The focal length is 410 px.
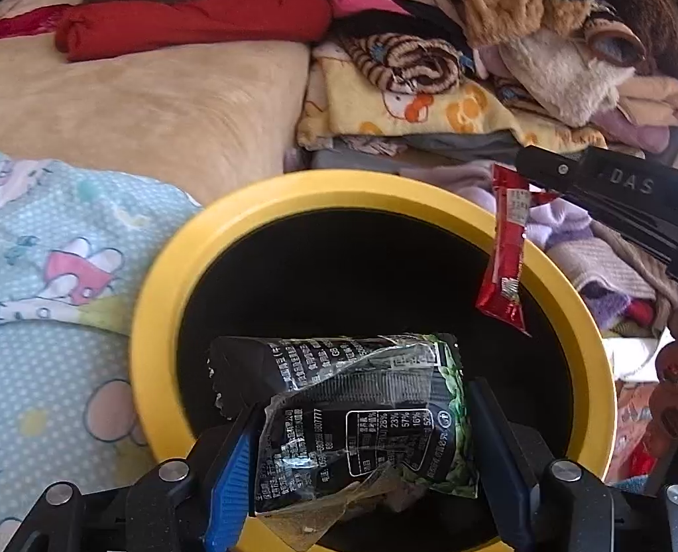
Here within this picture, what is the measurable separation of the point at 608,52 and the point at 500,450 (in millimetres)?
805

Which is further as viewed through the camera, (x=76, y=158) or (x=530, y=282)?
(x=76, y=158)

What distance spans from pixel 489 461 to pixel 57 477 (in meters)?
0.185

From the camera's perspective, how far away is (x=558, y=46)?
0.604 m

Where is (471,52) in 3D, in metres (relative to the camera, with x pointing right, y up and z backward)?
(0.253, 0.445, -0.688)

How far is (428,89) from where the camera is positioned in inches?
27.28

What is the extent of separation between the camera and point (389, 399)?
3.92 inches

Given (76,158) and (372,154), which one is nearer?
(76,158)

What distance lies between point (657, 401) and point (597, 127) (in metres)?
0.812

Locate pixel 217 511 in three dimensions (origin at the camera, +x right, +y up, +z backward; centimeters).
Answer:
(-2.5, -4.6, -6.8)

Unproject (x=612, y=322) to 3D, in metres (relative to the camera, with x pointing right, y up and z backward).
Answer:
(0.353, -0.057, -0.440)

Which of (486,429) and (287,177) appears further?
(287,177)

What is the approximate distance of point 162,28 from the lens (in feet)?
1.827

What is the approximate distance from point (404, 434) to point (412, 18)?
78.2 centimetres

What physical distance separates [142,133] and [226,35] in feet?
1.231

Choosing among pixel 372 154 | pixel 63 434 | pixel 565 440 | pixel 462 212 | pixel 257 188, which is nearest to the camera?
pixel 63 434

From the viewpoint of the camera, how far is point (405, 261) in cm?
30.8

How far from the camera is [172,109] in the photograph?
40.4 centimetres

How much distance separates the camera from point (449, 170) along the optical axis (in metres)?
0.694

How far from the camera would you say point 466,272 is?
29.7cm

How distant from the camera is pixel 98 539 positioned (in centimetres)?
5.9

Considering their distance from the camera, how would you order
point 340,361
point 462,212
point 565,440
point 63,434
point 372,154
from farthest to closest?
point 372,154
point 462,212
point 565,440
point 63,434
point 340,361

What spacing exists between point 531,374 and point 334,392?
7.66 inches
